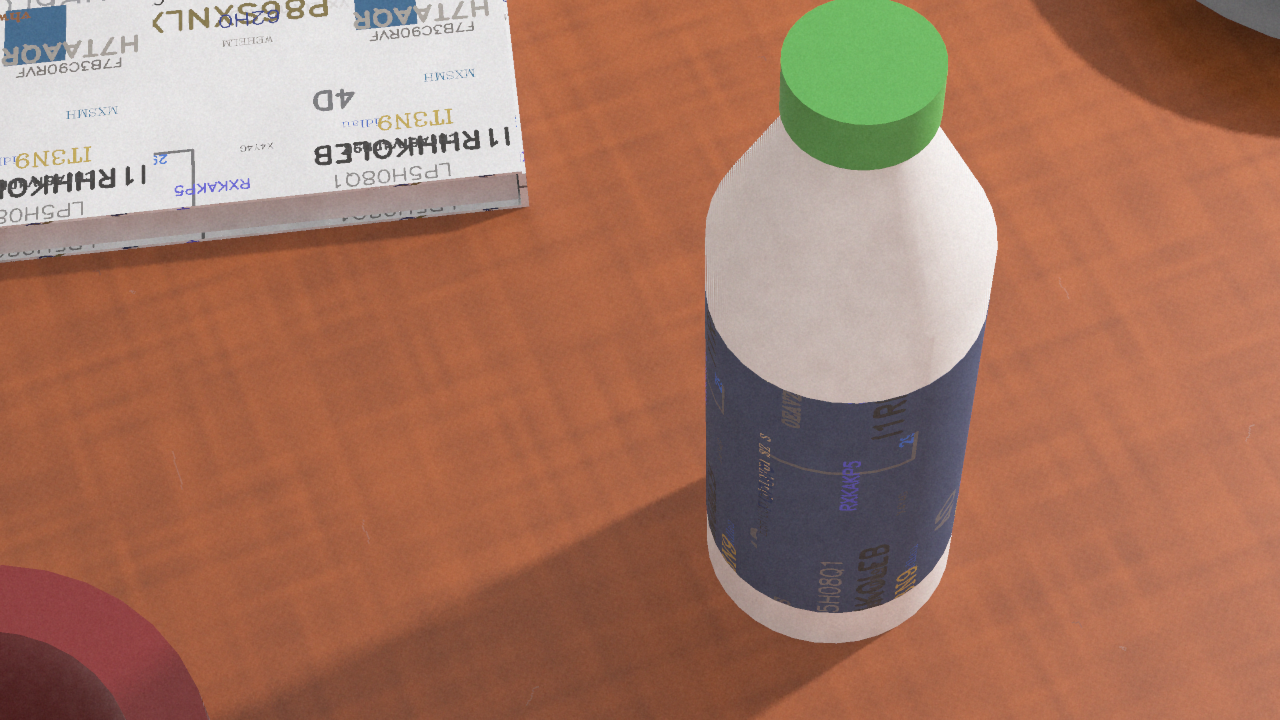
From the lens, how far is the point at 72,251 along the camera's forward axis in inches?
25.12

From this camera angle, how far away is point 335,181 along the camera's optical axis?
0.631 meters

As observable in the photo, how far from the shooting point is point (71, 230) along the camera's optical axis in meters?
0.633

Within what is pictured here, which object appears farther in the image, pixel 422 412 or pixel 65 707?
pixel 422 412

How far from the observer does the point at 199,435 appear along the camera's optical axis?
23.91 inches

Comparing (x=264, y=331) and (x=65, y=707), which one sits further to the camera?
(x=264, y=331)

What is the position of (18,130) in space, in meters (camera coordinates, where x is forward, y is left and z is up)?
(0.643, 0.161, 0.059)

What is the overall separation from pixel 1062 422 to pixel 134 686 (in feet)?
0.759

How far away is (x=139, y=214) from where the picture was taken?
0.631 metres

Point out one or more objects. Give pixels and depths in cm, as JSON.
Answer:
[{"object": "bottle", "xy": [844, 332], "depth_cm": 47.0}]

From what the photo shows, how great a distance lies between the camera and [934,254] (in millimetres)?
466

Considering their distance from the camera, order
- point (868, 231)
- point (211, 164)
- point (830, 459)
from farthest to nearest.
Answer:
point (211, 164) > point (830, 459) > point (868, 231)

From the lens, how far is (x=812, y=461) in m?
0.506

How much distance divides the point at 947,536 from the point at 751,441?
72mm

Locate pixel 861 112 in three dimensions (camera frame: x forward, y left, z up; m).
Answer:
(0.438, -0.039, 0.044)

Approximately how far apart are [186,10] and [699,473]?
0.194 m

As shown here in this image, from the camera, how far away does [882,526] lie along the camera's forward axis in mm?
529

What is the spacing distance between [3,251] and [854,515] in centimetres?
24.6
